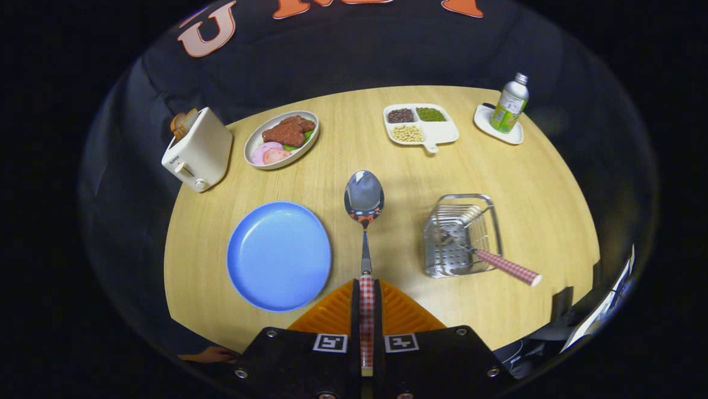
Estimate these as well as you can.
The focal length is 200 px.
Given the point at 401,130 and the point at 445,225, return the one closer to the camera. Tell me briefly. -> I'd say the point at 445,225.
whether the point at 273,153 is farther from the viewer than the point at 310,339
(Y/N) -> Y.
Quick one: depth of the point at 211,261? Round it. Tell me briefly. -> Looks like 13 inches.
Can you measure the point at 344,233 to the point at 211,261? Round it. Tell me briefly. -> Around 12 inches.
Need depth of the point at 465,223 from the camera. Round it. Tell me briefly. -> Somewhere near 10 inches.
